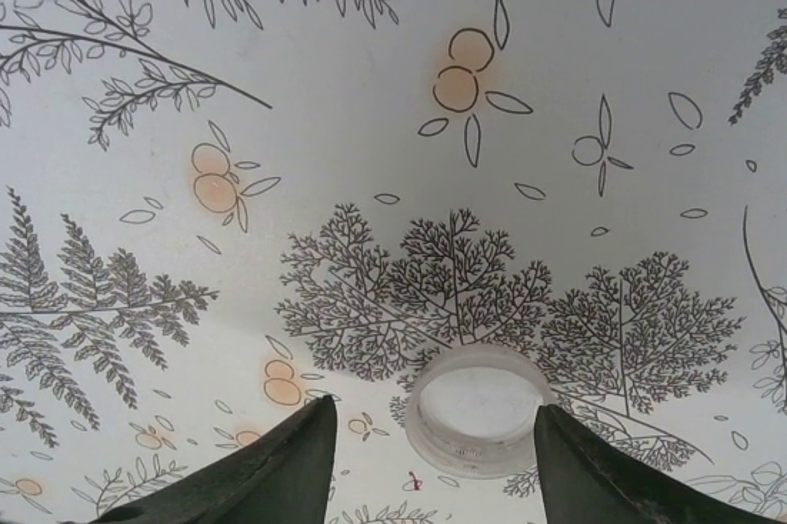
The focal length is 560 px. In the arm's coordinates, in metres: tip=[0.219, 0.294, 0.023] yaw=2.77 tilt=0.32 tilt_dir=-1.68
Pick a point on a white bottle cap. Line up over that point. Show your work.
White bottle cap: pixel (477, 410)
Spot straight below the gripper: (439, 384)
Gap right in the picture: about 0.011 m
Gap up in the picture: about -0.009 m
Picture right, in the arm's axes = (cos(yaw), sin(yaw)) = (cos(2.77), sin(2.77)) = (-0.932, 0.363)
Picture up, in the arm's axes = (-sin(yaw), cos(yaw)) = (-0.363, -0.932)
Move = gap right * picture right + gap up * picture up = 0.011 * (-0.932, 0.363) + (-0.009) * (-0.363, -0.932) = (-0.007, 0.012) m
New position = tip + move = (0.219, 0.294) + (-0.007, 0.012) = (0.212, 0.306) m
Length of the move = sqrt((-0.007)^2 + 0.012^2) = 0.014 m
Already lined up (within 0.02 m)? 0.014 < 0.02, so yes
